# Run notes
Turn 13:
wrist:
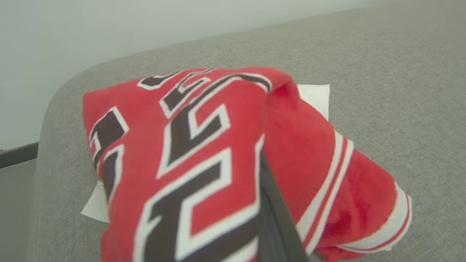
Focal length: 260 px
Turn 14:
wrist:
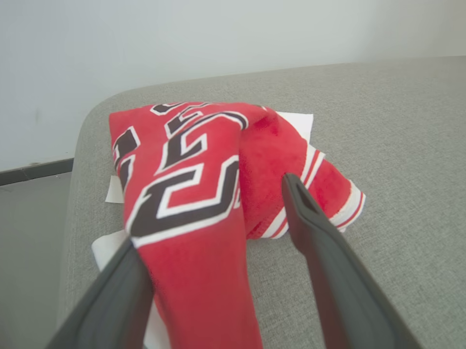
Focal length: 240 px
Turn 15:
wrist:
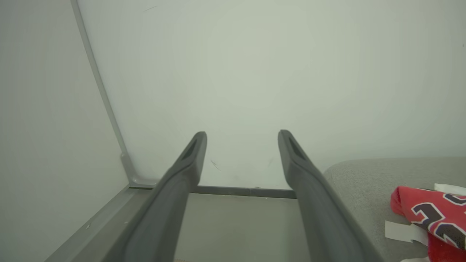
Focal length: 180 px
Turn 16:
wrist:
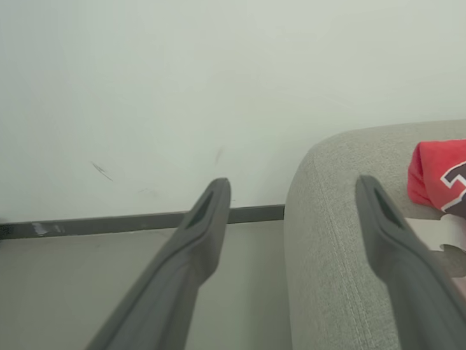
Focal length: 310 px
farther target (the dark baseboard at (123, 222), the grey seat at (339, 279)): the dark baseboard
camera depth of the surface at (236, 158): 72 cm
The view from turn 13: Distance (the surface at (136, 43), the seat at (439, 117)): 54 cm
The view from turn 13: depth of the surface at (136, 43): 57 cm
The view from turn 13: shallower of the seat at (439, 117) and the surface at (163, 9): the seat at (439, 117)
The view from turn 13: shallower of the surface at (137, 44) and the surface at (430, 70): the surface at (430, 70)
